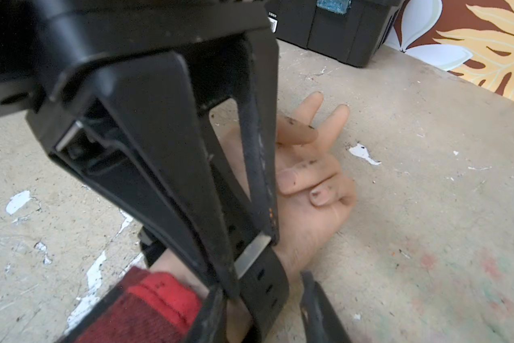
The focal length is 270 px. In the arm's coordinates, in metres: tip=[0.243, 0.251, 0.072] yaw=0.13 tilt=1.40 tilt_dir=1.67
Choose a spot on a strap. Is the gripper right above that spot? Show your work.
Strap: at (270, 300)
Where the gripper would land: (265, 298)
Gap right in the image ≈ 0.004 m
Gap up in the image ≈ 0.006 m
Image right, in the arm's axes = (cos(yaw), sin(yaw)) = (cos(0.13), sin(0.13)) = (0.992, 0.130)
Image up, in the arm's axes = (-sin(yaw), cos(yaw)) = (-0.130, 0.992)
Move = gap right * image right + gap up * image up = 0.004 * (0.992, 0.130) + 0.006 * (-0.130, 0.992) = (0.003, 0.006) m
Target = tip + move = (0.243, 0.251) + (0.003, 0.006) = (0.246, 0.257) m
Distance to move = sqrt(0.003^2 + 0.006^2) = 0.007 m
Lined up (within 0.02 m)? 0.007 < 0.02, so yes
